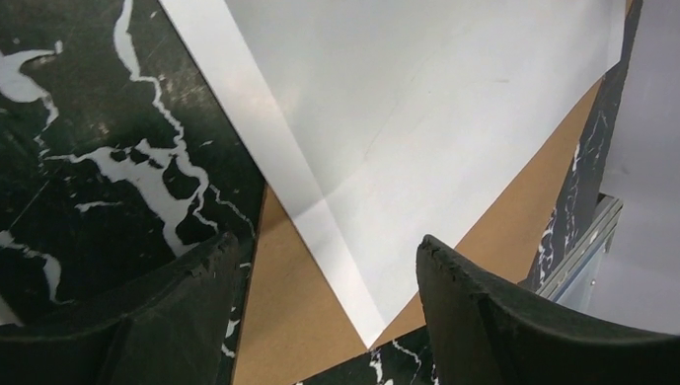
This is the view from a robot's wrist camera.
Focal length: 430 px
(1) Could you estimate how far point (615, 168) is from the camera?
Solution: About 50.0 cm
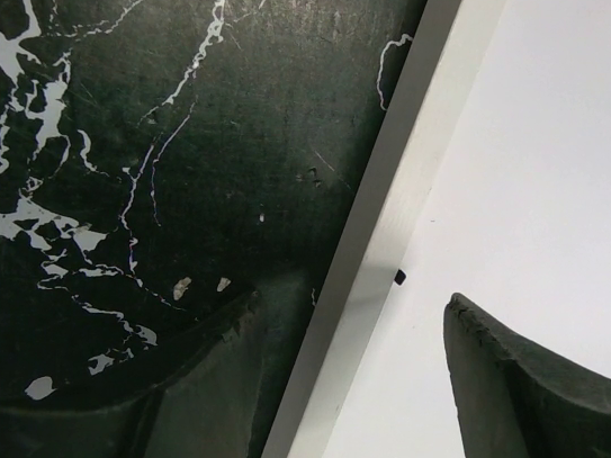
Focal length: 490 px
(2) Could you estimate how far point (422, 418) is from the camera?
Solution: About 20.4 cm
